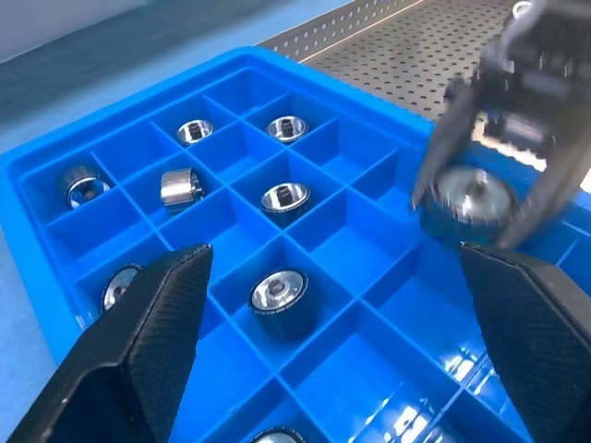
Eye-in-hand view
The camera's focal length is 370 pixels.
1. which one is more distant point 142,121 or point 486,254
point 142,121
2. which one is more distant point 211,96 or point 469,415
point 211,96
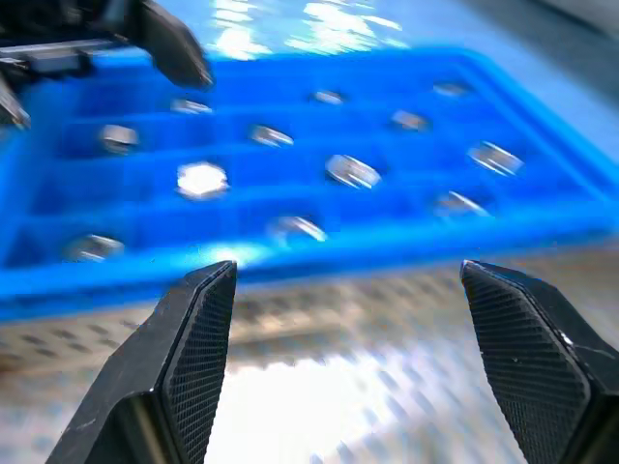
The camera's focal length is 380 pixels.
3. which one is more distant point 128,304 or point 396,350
point 396,350
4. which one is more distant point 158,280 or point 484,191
point 484,191
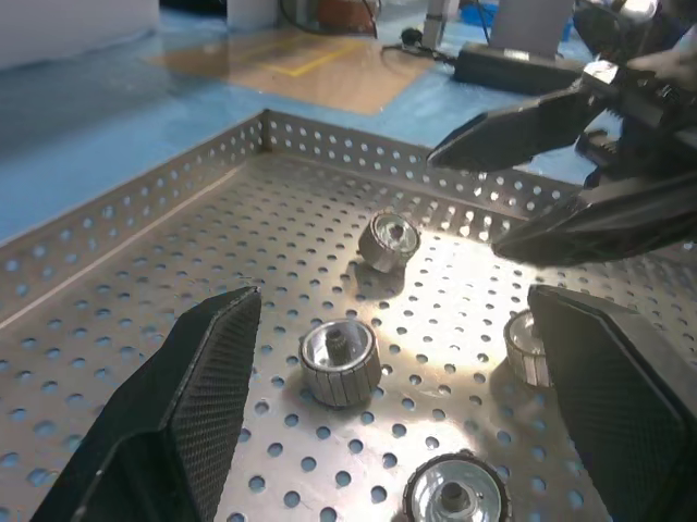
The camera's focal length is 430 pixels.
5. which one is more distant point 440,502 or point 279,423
point 279,423
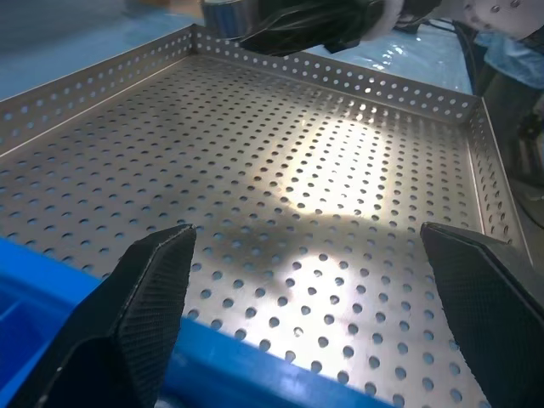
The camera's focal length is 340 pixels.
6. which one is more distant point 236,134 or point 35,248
point 236,134
